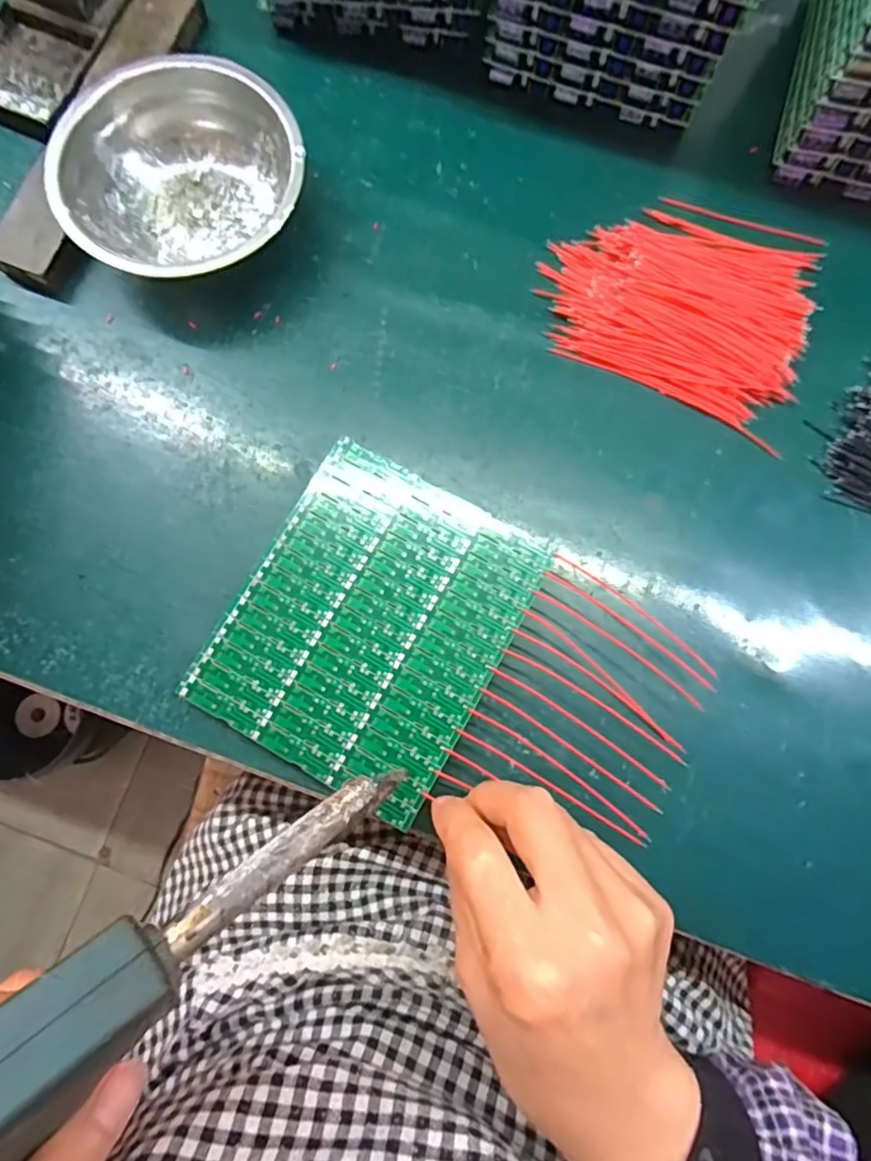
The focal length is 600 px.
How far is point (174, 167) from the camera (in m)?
0.306
